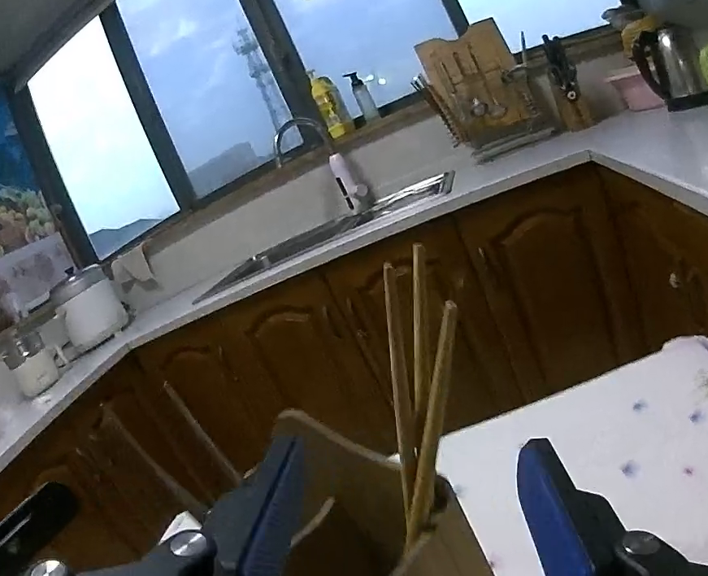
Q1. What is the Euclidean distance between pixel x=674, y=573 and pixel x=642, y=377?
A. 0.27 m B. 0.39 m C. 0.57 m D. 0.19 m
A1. B

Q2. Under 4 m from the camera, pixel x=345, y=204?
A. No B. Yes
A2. B

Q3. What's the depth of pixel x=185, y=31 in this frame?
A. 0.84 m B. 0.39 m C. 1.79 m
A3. C

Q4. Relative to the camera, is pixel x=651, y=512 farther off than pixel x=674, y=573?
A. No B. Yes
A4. B

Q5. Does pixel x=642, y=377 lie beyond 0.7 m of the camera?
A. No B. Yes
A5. A

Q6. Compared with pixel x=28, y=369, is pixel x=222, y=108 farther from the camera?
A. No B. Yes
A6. B

